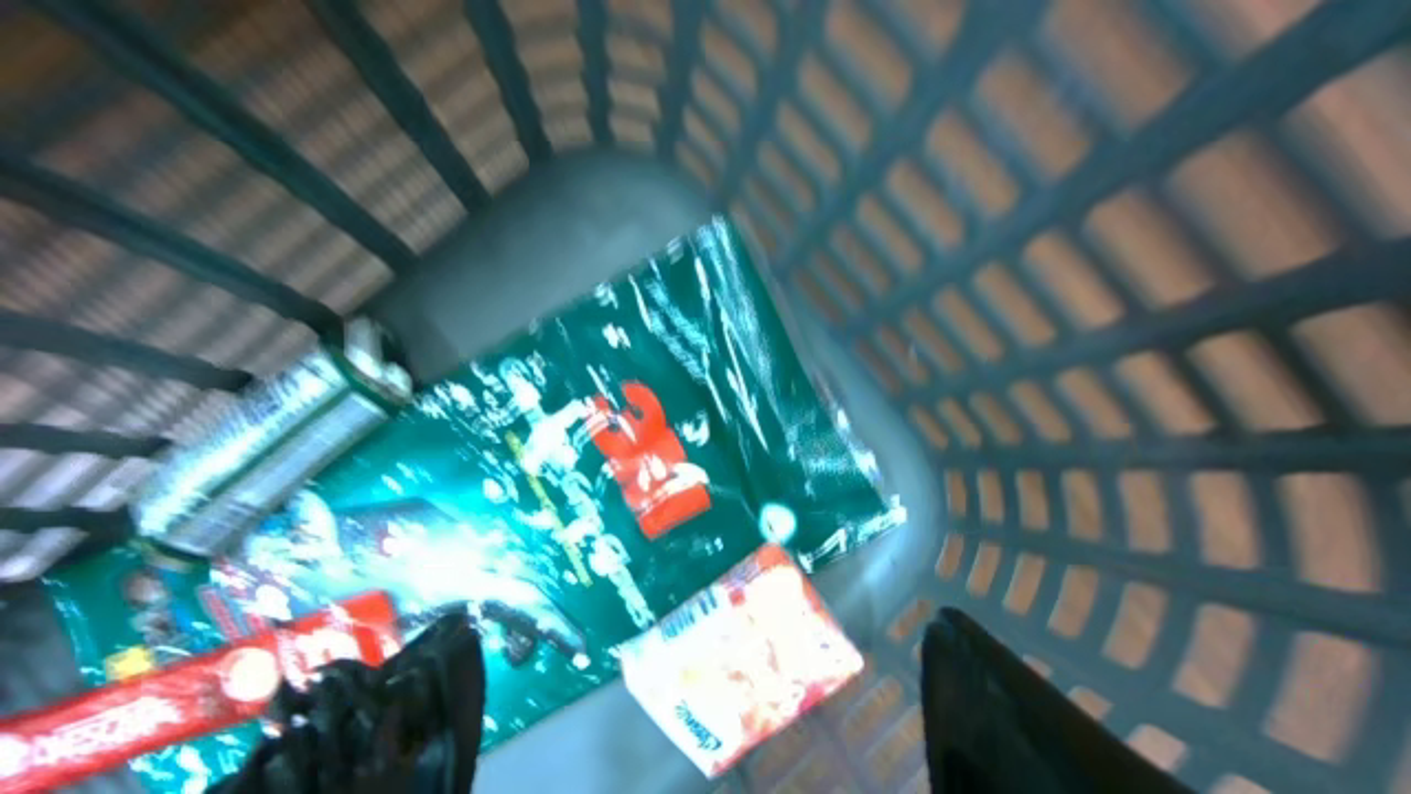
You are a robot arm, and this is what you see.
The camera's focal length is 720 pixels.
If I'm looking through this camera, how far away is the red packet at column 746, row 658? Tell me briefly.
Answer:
Roughly 25.5 centimetres from the viewpoint.
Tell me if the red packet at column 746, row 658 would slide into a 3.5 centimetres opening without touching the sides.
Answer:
no
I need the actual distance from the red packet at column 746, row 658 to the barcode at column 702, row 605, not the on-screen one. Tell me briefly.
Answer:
Straight line: 2.4 centimetres.
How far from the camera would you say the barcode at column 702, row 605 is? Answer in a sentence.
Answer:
It's 25.9 centimetres away.
